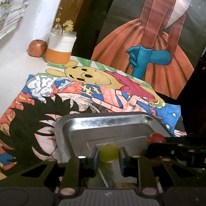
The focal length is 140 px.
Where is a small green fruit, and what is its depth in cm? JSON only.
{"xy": [108, 153], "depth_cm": 15.3}
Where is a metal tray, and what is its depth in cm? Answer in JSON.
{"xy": [107, 121], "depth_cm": 23.4}
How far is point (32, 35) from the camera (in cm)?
38.2
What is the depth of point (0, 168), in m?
0.108
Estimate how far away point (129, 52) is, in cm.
67.2
